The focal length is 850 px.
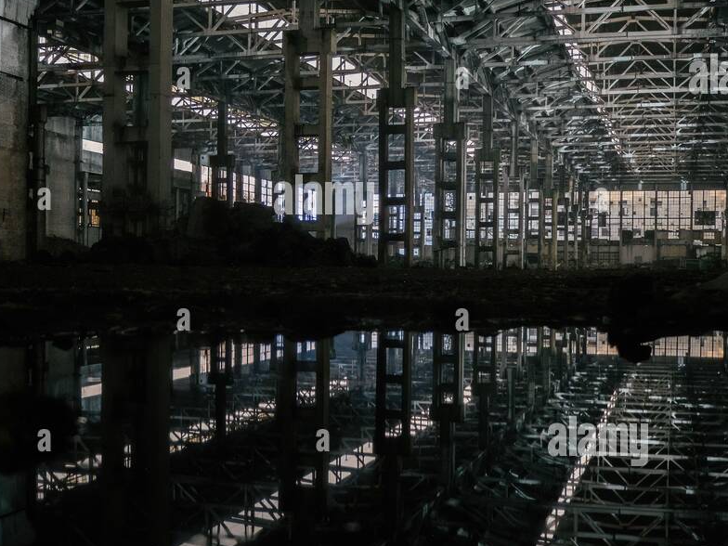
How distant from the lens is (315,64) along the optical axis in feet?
117

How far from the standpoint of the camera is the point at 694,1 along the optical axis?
26.8 meters

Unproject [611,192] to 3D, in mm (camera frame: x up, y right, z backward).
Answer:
(7596, 23240, -80664)

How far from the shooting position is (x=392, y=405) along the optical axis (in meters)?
3.85

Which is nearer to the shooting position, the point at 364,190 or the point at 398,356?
the point at 398,356

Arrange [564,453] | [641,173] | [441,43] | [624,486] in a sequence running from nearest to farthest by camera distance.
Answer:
[624,486]
[564,453]
[441,43]
[641,173]

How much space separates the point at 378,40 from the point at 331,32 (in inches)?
443

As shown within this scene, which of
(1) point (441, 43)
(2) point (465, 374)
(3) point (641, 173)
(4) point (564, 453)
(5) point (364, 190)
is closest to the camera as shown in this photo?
(4) point (564, 453)

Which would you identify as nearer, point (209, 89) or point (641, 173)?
point (209, 89)

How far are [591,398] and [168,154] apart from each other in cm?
1085

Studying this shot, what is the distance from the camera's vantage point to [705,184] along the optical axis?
78.5 metres

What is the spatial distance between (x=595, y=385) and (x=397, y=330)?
2.78m

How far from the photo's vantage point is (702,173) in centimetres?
7148

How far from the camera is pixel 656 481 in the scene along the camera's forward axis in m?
2.58

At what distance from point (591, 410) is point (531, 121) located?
42.2 meters

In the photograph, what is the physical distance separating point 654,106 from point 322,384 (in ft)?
137

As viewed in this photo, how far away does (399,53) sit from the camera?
928 inches

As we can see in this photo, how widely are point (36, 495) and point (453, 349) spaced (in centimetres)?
409

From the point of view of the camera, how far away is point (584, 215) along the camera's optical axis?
6564 cm

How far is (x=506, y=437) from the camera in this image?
10.8 feet

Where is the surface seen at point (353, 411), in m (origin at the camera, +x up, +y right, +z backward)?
(-0.59, -0.05, -3.62)

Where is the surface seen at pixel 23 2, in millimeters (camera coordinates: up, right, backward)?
(7856, -9878, -23889)

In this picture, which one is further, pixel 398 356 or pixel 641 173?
pixel 641 173
